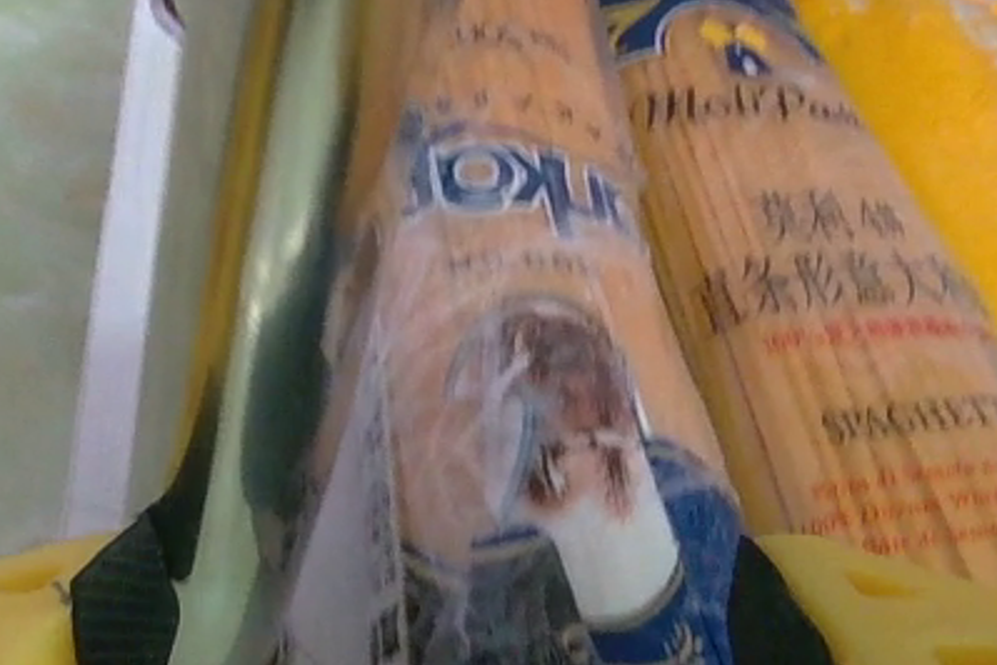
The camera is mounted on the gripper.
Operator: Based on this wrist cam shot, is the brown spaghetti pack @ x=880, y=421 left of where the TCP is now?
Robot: no
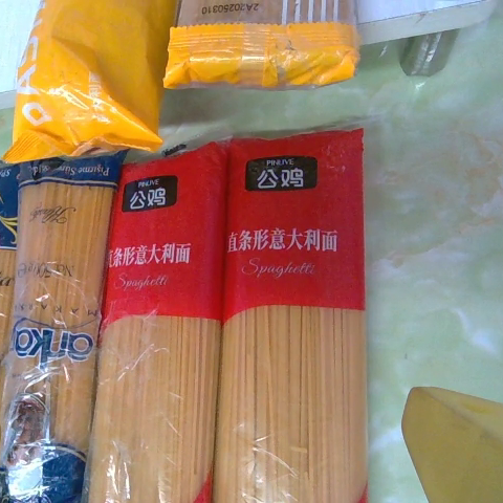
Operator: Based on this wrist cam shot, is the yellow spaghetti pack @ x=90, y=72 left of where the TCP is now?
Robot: yes
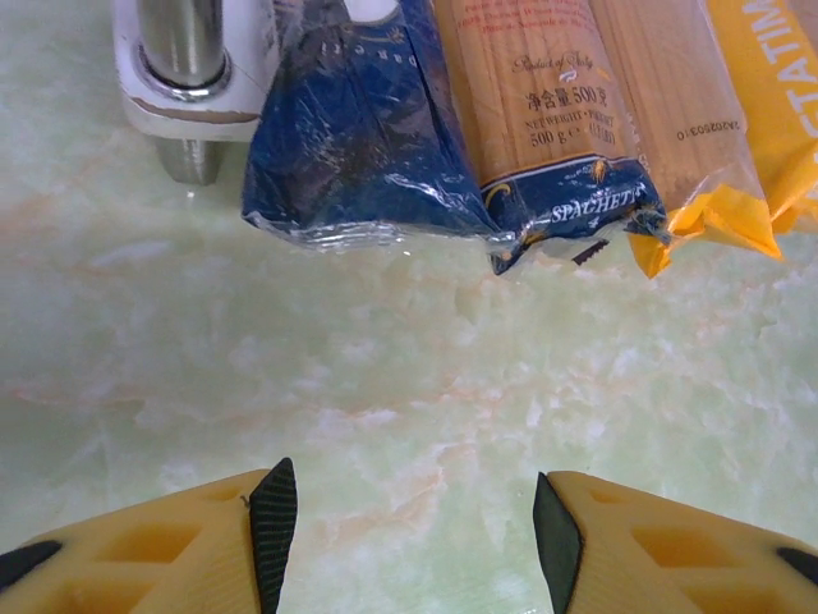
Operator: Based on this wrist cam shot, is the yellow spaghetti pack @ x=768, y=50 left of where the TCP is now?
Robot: no
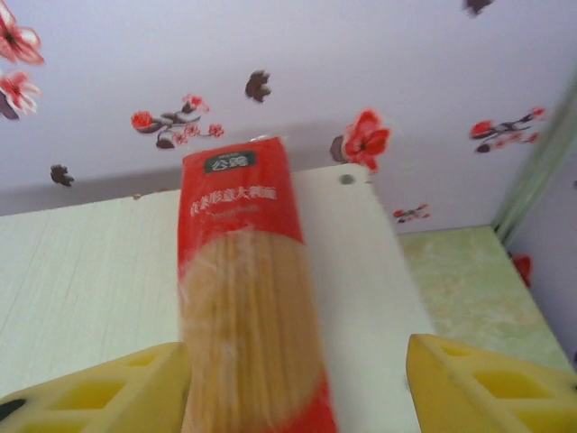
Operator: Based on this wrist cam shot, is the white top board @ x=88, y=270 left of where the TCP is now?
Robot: yes
